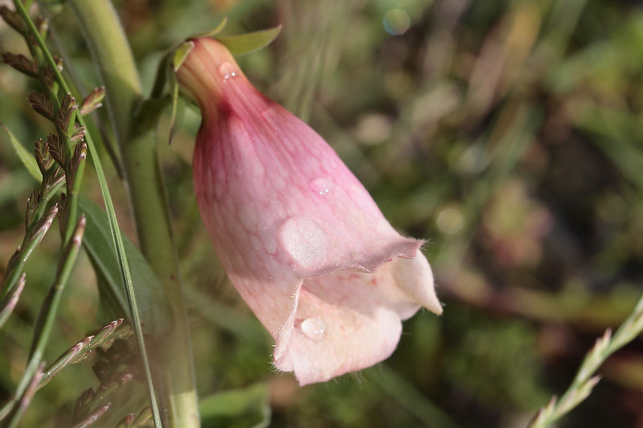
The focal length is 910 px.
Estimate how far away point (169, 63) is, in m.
0.109
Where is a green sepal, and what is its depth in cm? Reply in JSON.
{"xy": [250, 41], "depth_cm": 11.4}
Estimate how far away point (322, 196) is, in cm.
10.5
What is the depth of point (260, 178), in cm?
10.5
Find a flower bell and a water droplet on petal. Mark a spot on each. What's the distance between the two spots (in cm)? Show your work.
Flower bell: pixel (297, 228), depth ~ 10.2 cm
Water droplet on petal: pixel (304, 242), depth ~ 10.2 cm
Difference across the image ~ 0.2 cm
Depth difference = 10.2 - 10.2 = 0.0 cm
Straight-line distance = sqrt(difference across the image**2 + depth difference**2) = sqrt(0.2**2 + 0.0**2) = 0.2 cm
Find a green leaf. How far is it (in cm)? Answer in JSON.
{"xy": [113, 275], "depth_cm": 10.8}
